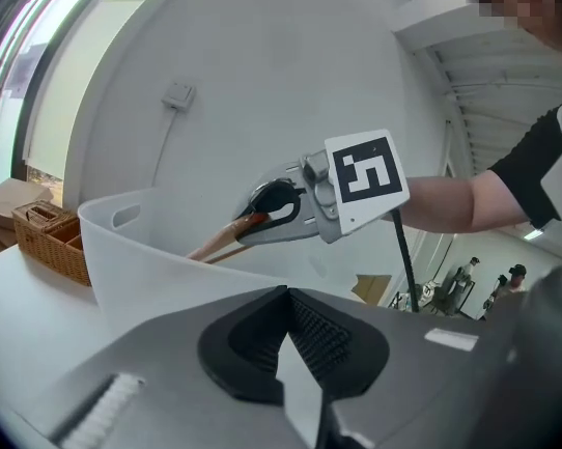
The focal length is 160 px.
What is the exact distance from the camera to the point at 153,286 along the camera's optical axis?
129 millimetres

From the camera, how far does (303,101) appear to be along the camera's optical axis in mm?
517

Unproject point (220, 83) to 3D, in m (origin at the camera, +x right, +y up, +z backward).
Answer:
(-0.216, 0.483, -0.402)

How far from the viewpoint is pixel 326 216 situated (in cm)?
16.5

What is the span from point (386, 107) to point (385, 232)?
805 millimetres

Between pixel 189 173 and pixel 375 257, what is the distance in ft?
3.92

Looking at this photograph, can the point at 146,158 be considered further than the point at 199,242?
No

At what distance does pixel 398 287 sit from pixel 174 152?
198.9 cm

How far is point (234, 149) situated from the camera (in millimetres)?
506

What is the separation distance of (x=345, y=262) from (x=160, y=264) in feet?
3.08

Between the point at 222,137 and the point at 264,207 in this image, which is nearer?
the point at 264,207

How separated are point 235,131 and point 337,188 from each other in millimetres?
503

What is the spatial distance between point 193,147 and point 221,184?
0.16 metres

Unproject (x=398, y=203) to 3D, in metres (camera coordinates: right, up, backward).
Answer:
(0.101, 0.016, -0.114)

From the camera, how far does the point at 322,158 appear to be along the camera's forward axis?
6.29 inches

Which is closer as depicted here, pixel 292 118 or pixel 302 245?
pixel 292 118

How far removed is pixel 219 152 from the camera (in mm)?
492

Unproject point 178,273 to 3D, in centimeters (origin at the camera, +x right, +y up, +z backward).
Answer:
(-9.4, -4.6, -12.9)

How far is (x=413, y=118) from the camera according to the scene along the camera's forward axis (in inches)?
29.47

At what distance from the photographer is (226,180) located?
1.750 feet

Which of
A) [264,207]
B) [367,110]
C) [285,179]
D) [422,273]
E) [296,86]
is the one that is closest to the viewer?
[285,179]

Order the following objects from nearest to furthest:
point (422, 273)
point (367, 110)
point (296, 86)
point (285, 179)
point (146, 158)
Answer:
point (285, 179)
point (146, 158)
point (296, 86)
point (367, 110)
point (422, 273)

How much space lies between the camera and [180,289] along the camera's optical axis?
0.13 meters
